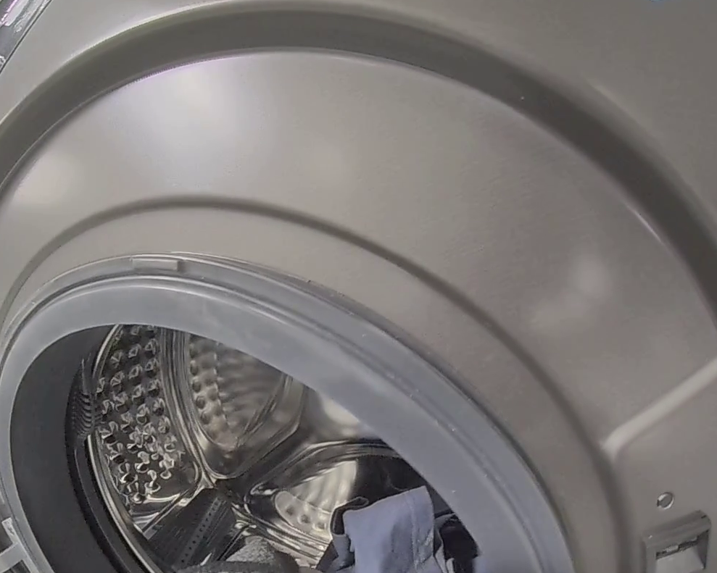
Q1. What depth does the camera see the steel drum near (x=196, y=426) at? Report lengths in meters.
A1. Its depth is about 0.479 m.

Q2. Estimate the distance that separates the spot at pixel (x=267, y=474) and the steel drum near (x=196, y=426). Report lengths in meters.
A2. 0.130 m

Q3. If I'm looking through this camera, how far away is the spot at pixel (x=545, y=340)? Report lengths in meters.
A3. About 0.087 m.

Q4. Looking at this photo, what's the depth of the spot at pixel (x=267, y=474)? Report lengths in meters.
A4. About 0.450 m.

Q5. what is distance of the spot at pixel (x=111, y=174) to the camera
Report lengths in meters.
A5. 0.110 m from the camera.

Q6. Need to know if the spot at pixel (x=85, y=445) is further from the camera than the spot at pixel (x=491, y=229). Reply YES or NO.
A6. YES

